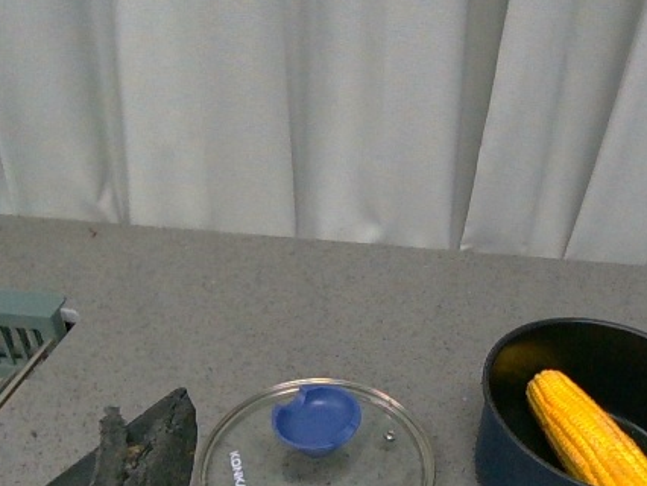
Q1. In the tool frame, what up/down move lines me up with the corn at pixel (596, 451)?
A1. 8.4 in down

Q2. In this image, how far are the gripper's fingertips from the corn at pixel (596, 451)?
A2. 12.8 in

